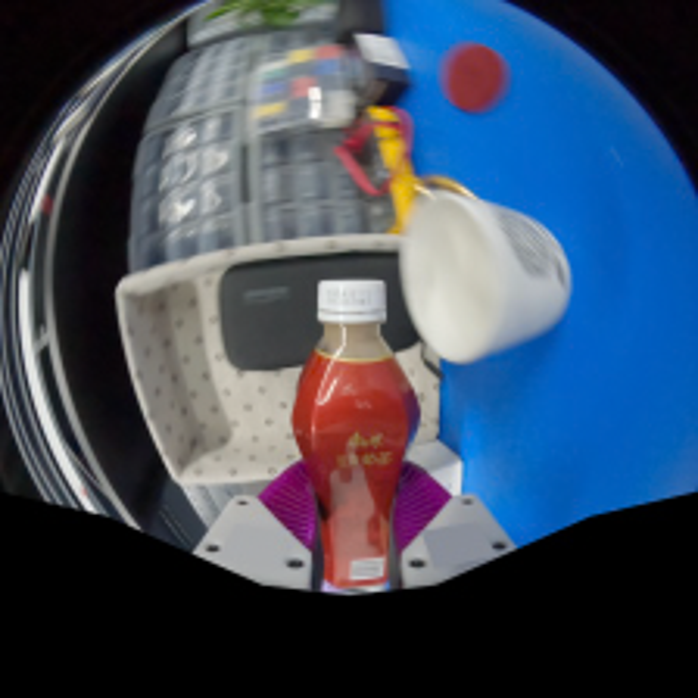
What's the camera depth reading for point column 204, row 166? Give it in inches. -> 10.6
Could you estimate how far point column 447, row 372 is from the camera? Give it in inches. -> 11.3
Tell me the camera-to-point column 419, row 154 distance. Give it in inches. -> 9.2
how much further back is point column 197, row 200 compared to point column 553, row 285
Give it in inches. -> 6.6
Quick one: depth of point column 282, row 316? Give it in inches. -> 9.7
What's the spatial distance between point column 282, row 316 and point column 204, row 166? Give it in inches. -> 10.3
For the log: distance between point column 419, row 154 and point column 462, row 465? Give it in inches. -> 14.0
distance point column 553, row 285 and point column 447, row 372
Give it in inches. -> 7.3
